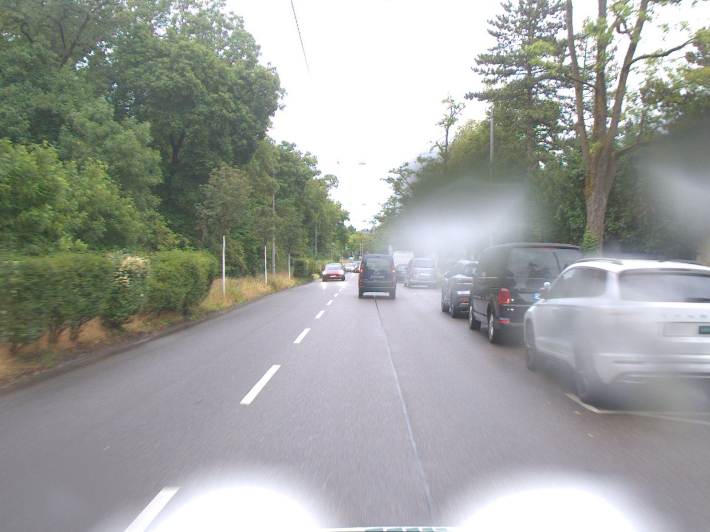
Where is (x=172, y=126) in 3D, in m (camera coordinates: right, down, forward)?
(-10.47, -7.66, 41.54)

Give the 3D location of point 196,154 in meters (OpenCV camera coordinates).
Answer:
(-9.46, -6.34, 43.20)

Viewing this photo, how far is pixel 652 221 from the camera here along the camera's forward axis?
20557 mm

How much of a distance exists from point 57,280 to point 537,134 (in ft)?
135

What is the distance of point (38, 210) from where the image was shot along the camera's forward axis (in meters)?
23.3

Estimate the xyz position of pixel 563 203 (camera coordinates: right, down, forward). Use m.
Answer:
(8.69, -2.49, 29.52)

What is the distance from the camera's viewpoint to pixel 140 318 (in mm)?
16693

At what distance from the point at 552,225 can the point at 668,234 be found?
823 cm

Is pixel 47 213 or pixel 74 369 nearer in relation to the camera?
pixel 74 369

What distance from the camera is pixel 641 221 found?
68.6 feet

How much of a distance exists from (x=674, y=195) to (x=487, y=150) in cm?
2952

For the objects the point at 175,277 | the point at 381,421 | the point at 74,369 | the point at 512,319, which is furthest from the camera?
the point at 175,277

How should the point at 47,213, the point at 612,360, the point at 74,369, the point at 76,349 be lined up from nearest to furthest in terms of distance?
the point at 612,360 → the point at 74,369 → the point at 76,349 → the point at 47,213

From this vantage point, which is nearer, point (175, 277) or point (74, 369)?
point (74, 369)

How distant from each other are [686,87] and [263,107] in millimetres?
32590

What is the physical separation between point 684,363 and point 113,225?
2652cm

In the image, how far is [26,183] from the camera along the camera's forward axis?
928 inches

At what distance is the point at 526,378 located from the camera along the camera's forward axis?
31.9 feet

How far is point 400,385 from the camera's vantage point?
9042 millimetres

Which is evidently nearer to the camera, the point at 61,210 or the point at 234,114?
the point at 61,210

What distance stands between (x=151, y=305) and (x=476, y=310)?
297 inches

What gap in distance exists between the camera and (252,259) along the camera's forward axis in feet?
227

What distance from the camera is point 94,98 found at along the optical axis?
4127 centimetres
